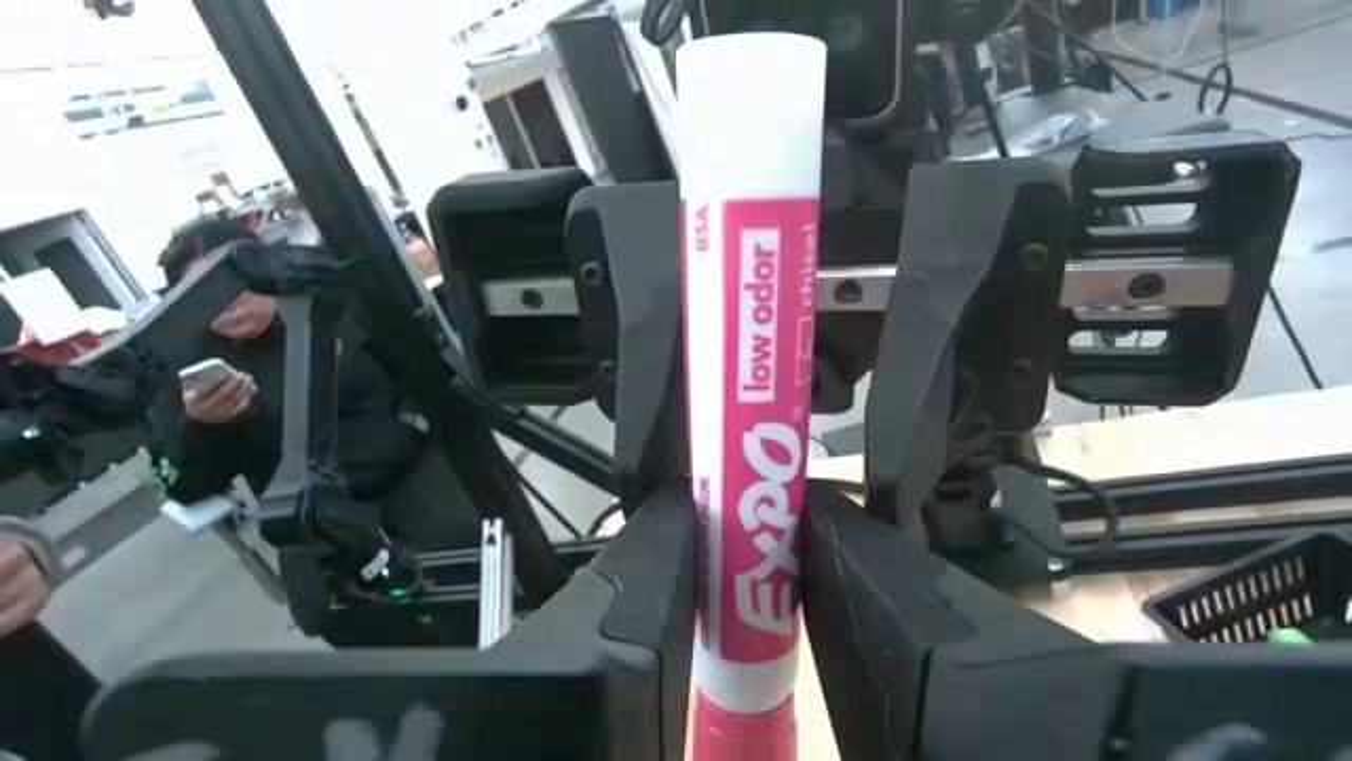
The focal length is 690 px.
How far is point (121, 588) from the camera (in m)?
3.115
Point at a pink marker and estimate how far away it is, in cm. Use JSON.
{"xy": [744, 423], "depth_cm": 8.9}
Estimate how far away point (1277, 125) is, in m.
2.948
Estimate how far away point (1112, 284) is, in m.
0.138
